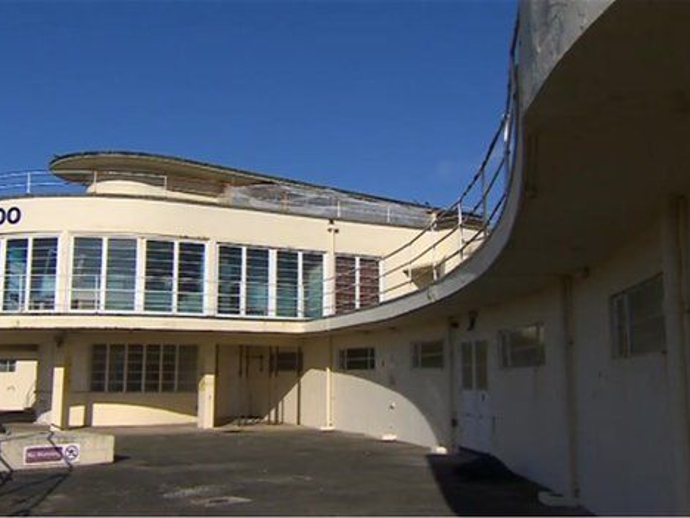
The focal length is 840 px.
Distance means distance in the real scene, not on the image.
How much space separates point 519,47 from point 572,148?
831mm

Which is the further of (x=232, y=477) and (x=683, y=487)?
(x=232, y=477)

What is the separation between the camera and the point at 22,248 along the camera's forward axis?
2249 centimetres

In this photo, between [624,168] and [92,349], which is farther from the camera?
[92,349]

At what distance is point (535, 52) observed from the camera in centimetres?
427

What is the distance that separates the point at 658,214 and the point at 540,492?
5250 mm

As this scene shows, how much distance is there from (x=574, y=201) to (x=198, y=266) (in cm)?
1724

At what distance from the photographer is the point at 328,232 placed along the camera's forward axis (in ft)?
82.8

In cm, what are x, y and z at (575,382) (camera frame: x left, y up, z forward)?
(-291, -156, 1073)

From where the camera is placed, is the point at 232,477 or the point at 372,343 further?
the point at 372,343

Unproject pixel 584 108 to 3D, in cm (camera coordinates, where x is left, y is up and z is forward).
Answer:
(-128, 80, 454)

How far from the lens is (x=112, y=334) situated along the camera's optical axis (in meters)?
23.2

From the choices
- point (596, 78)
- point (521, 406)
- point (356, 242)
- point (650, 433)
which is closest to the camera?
point (596, 78)

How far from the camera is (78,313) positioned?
21.2 metres

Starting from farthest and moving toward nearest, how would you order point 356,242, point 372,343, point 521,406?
point 356,242, point 372,343, point 521,406

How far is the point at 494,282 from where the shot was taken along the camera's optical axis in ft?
38.3

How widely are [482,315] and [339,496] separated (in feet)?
16.9

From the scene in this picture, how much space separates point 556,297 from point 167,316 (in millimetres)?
12798

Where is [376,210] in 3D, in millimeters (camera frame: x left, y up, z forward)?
(-1033, 1590, 27637)

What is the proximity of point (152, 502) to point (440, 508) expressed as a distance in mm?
3733

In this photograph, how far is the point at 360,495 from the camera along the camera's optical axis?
11562 millimetres

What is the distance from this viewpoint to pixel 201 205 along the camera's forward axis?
23.3 meters

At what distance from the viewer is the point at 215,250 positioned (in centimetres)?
2332
